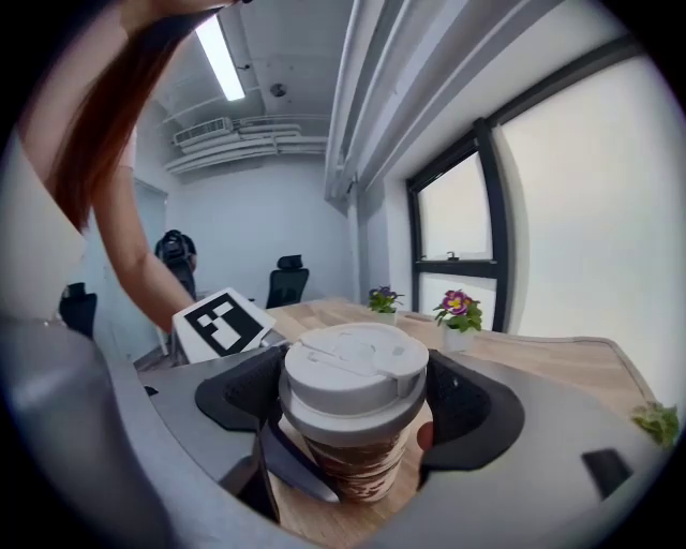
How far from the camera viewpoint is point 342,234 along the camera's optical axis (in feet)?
8.081

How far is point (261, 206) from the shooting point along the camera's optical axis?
86.87 inches

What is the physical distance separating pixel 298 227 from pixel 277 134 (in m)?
1.430

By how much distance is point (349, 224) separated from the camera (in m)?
2.138

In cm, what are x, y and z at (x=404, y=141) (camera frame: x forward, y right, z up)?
(101.3, 42.6, 101.7)

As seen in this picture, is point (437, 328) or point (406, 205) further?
point (406, 205)

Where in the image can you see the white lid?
[354, 371]

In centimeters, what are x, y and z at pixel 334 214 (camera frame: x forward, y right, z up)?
(242.4, -22.3, 89.5)

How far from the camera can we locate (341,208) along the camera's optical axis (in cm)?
243.4

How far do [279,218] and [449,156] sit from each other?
2.245 metres

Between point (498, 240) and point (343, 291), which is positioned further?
point (343, 291)

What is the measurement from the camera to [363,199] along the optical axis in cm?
211.8

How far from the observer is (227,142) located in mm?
1635

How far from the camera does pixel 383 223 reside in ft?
5.226

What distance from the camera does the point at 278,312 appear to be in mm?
835

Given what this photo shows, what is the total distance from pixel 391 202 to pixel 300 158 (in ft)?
6.108

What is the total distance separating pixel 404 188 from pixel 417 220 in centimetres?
36.6

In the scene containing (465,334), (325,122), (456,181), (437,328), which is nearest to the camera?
(465,334)
